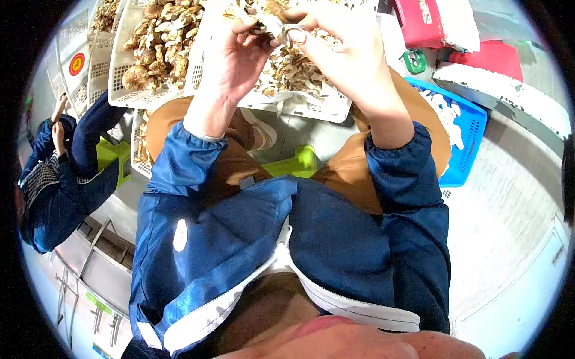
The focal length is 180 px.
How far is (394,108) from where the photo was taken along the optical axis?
0.164 meters

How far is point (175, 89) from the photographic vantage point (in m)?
0.463

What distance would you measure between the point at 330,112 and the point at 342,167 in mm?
137

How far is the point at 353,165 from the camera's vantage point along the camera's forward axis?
37.5cm

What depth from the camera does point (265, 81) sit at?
0.388 m

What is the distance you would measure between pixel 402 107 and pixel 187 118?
0.270 metres

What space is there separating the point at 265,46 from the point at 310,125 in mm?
569

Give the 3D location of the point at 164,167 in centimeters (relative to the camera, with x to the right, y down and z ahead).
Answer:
(-20.3, -1.9, 22.7)

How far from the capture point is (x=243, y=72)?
7.95 inches

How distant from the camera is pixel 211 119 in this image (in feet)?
0.696

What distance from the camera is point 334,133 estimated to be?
2.629ft

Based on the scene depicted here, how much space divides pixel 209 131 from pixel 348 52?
0.194 metres

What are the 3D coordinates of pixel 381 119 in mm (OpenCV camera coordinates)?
(89, -65, 175)

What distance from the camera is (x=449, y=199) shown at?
0.749 metres

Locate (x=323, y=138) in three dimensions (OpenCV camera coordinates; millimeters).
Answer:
(112, -189, 806)

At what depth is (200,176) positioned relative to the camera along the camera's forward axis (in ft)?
0.828
